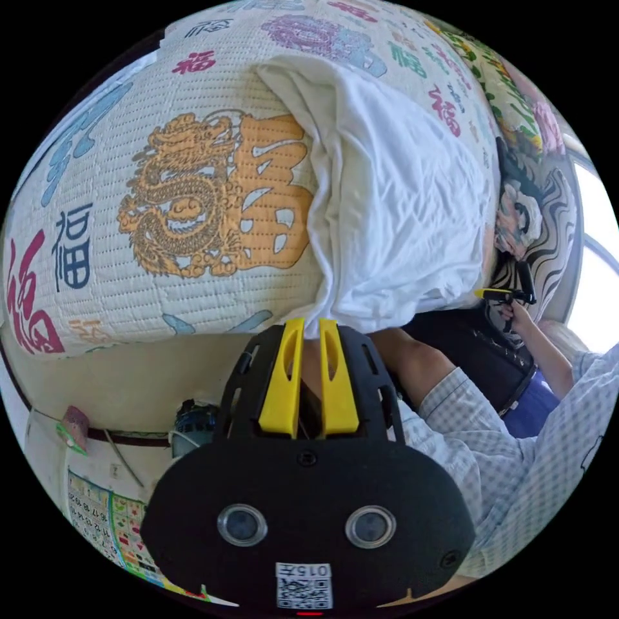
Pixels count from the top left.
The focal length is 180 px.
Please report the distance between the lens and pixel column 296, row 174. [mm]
129 mm.
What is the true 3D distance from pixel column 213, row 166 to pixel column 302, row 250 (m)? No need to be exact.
0.11 m.
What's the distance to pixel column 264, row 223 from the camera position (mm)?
137 mm.
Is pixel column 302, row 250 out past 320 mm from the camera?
No.
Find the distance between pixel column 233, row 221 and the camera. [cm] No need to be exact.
13 cm.
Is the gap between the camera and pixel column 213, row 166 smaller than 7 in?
Yes.
